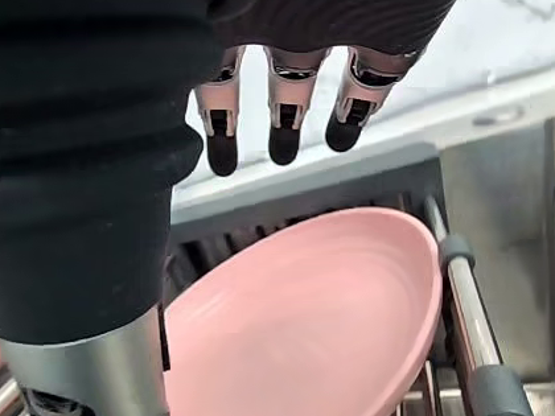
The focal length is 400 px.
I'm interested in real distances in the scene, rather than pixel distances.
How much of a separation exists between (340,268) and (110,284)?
0.664ft

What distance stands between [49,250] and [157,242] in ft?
0.046

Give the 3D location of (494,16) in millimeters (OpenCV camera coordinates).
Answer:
(173, -152, 356)

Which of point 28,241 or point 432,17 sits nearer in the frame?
point 28,241

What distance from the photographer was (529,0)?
0.349m

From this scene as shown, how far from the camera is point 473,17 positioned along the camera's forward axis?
0.358 metres

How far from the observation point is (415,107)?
1.243 ft

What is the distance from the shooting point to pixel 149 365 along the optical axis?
6.2cm

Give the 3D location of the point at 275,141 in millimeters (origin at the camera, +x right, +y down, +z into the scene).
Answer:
(-2, -31, 196)

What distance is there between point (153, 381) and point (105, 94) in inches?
1.82

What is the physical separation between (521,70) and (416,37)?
0.323m

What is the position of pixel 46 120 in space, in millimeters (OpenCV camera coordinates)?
(-25, -9, 42)

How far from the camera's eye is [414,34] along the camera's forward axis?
0.092 m

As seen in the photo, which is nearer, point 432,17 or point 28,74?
point 28,74

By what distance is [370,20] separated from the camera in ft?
0.274

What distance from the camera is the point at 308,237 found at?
263mm

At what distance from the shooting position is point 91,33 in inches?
1.63

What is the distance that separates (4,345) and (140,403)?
0.075 feet

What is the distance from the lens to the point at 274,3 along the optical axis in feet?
0.250

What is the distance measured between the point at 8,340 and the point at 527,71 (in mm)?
409
